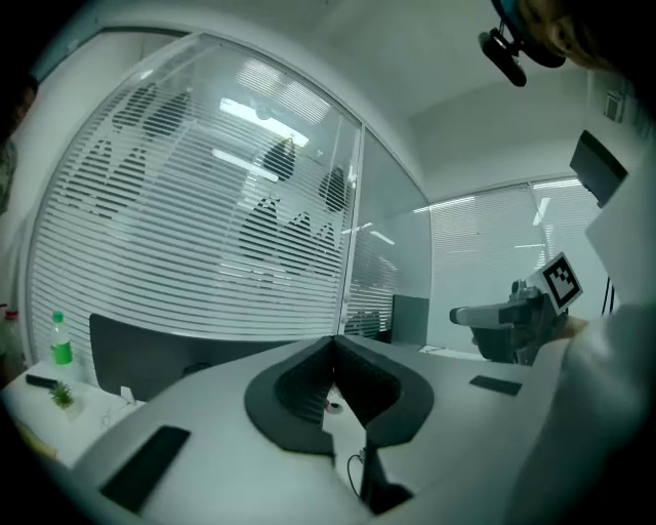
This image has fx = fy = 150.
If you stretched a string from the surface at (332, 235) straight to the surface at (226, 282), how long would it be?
approx 46.8cm
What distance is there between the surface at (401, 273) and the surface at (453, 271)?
It comes to 81.0cm.
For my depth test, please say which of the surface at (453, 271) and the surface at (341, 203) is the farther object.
My answer is the surface at (453, 271).
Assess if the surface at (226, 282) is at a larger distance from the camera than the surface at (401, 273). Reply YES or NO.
NO
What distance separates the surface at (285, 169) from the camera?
Estimated at 56.0cm.
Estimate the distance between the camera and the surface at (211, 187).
39.6cm from the camera.
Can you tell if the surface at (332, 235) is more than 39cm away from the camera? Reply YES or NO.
YES
